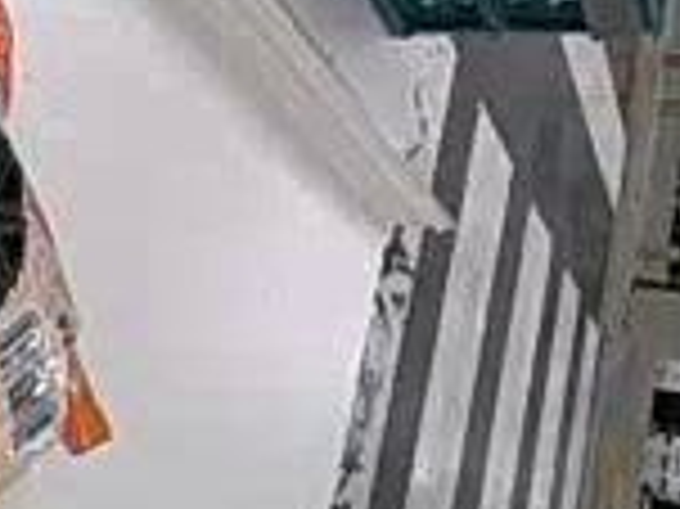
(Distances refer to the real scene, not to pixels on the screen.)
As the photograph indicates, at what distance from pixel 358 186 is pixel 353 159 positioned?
0.03 metres

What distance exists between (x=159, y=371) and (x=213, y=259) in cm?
5.9

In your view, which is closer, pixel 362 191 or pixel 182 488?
pixel 182 488

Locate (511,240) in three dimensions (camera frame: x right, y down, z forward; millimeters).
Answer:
(703, -59, 4051)

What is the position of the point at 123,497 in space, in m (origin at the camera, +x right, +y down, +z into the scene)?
(-0.090, 0.101, 0.410)

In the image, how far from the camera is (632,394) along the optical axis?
7043 millimetres

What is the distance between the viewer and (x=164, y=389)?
430 millimetres

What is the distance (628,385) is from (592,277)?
53.05 inches

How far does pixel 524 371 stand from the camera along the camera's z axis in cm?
449.5

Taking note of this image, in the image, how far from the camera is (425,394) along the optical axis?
10.434ft

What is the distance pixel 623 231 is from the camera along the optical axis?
660.4cm

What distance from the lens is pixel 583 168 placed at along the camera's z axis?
5325 mm

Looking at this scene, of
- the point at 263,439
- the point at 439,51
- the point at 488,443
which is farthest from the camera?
the point at 488,443

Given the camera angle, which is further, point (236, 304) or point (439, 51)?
point (439, 51)

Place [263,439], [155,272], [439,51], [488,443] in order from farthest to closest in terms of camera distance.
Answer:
[488,443]
[439,51]
[263,439]
[155,272]

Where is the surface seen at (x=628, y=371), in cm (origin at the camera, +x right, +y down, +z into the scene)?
(200.6, 81.3, 689.1)

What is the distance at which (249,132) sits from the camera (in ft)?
1.53

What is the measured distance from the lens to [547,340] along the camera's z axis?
486.1cm

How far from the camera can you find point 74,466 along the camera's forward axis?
15.01 inches

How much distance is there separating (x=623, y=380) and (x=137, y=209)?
6.82 meters

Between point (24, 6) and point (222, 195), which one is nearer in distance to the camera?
point (24, 6)

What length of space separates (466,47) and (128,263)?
2.98 meters

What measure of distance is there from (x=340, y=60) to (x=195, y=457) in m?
0.23
